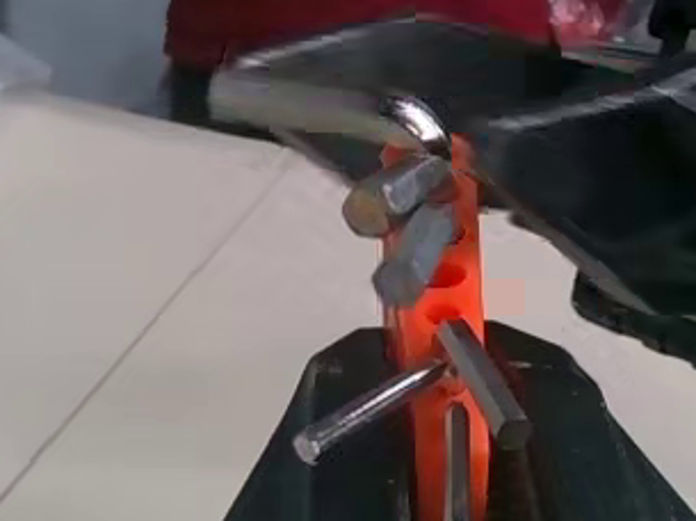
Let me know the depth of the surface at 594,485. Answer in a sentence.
The camera sees the surface at 594,485 at a depth of 68 mm.
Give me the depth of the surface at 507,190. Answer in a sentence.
The range from the camera to the surface at 507,190 is 86 mm.
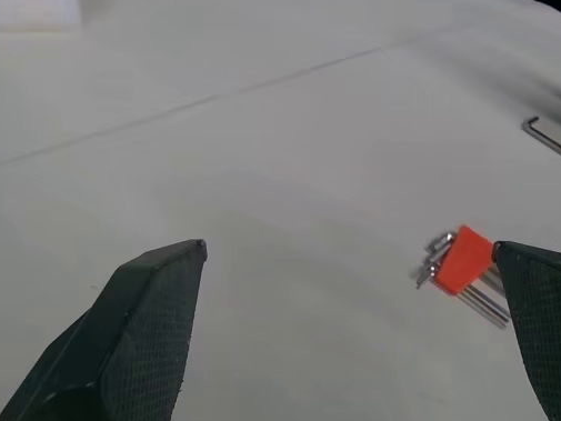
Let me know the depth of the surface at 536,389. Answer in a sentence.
The camera sees the surface at 536,389 at a depth of 80 mm.
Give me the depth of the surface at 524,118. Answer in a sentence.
The range from the camera to the surface at 524,118 is 391 mm.
